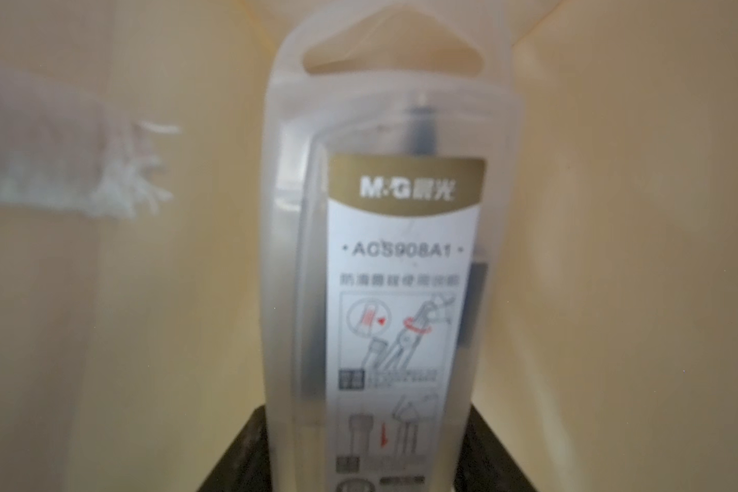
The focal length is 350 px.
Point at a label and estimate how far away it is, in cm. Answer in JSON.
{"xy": [402, 202], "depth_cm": 6.4}
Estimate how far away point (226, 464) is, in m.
0.073
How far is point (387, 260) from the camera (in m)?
0.067
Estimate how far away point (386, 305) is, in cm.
7.0
